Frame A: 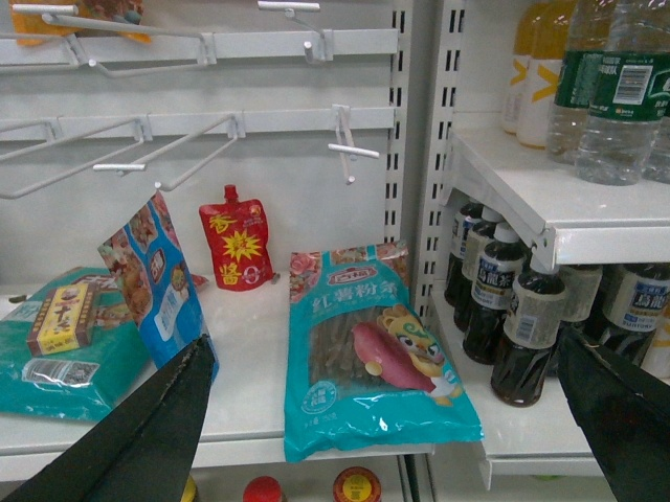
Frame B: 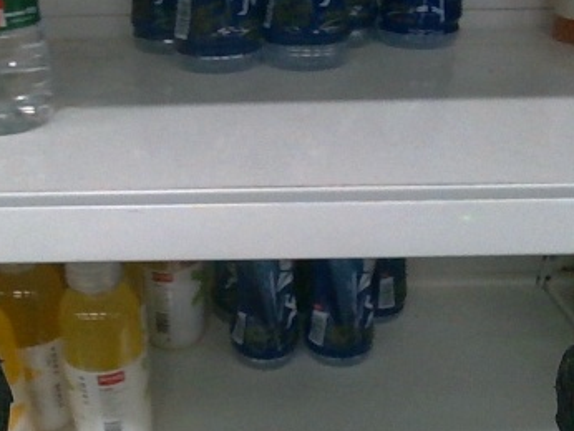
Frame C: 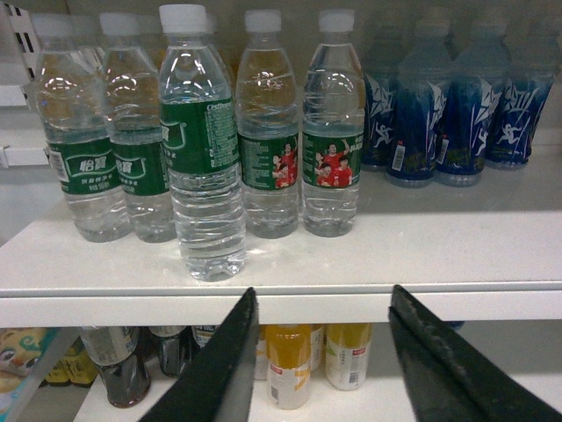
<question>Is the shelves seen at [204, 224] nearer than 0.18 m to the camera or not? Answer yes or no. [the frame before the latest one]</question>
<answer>no</answer>
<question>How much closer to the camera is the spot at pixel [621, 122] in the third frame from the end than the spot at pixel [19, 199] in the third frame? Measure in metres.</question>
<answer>0.271 m</answer>
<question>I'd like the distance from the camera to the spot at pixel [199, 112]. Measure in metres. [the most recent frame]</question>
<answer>approx. 0.253 m</answer>
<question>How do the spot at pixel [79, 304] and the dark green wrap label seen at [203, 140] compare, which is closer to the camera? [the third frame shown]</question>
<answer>the dark green wrap label seen at [203, 140]</answer>
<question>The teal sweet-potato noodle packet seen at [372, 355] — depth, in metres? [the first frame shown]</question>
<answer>approx. 0.486 m</answer>
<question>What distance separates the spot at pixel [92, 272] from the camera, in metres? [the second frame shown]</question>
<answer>approx. 0.472 m</answer>
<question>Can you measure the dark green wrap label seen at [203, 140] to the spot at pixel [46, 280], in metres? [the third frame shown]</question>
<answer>approx. 0.221 m</answer>
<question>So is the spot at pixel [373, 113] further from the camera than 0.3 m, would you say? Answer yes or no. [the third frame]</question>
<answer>yes</answer>
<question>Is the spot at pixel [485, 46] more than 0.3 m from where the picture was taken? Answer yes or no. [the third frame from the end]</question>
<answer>yes</answer>
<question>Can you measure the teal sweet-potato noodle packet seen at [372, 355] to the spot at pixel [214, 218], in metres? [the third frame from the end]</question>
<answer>approx. 0.318 m</answer>
